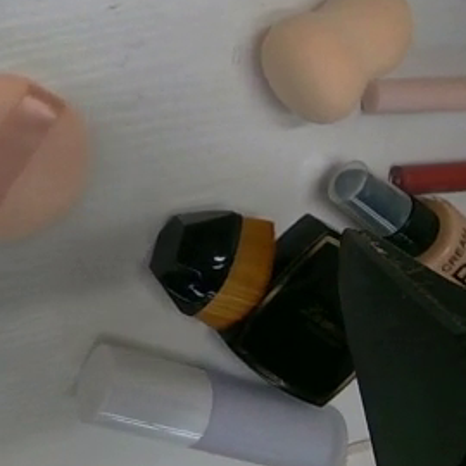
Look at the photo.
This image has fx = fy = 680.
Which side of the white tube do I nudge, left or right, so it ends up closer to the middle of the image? left
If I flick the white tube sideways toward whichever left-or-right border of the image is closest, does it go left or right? left
